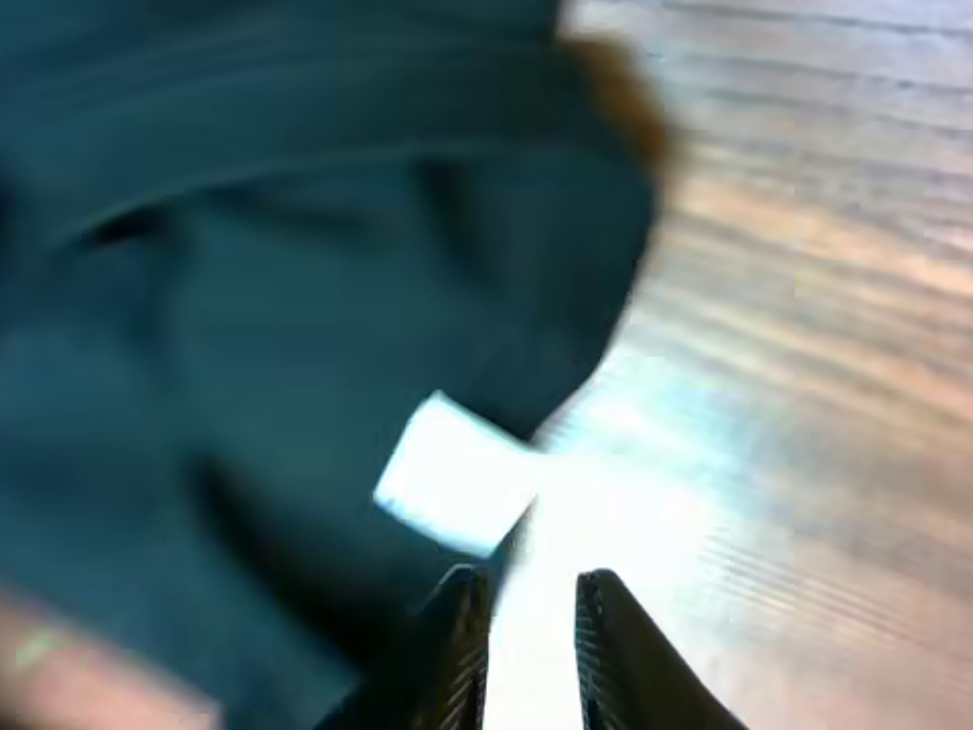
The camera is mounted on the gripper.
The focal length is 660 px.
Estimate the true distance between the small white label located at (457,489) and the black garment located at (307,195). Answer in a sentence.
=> The Euclidean distance from the small white label located at (457,489) to the black garment located at (307,195) measures 9.1 centimeters.
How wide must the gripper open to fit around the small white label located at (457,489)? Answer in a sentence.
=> To fit around the small white label located at (457,489), the fingers should spread 4.2 centimeters.
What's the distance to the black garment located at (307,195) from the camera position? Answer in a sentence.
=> Relative to the camera, the black garment located at (307,195) sits at a depth of 16.4 centimeters.
